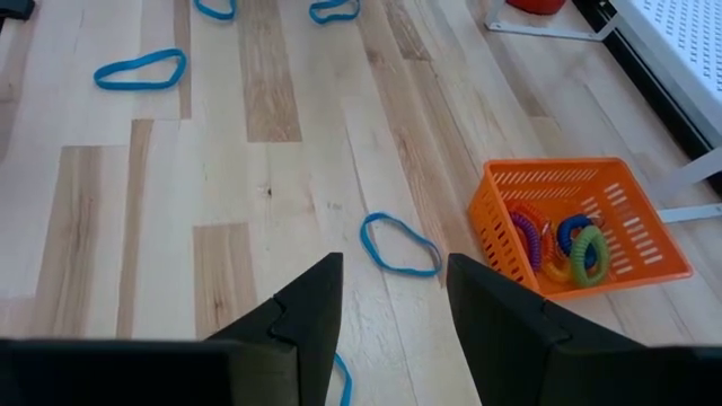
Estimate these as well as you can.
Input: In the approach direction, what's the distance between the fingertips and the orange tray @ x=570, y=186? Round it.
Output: 23 cm
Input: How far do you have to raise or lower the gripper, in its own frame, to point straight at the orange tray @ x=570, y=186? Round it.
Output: down: 5 cm
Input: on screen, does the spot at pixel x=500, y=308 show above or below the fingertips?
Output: below
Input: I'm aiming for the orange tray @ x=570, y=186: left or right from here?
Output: right
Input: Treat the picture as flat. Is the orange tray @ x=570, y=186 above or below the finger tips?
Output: above
